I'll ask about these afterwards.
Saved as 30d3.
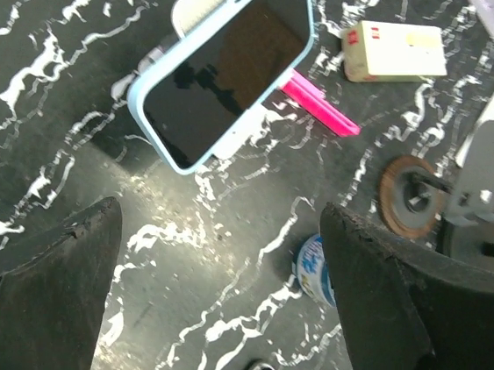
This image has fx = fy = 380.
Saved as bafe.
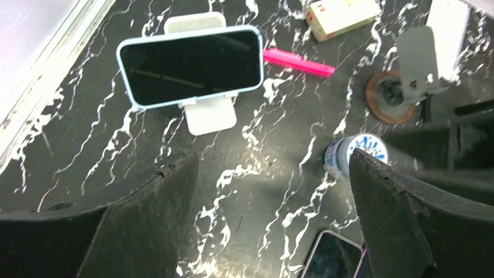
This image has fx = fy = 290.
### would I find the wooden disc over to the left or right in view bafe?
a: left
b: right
b: right

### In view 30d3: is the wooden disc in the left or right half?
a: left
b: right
b: right

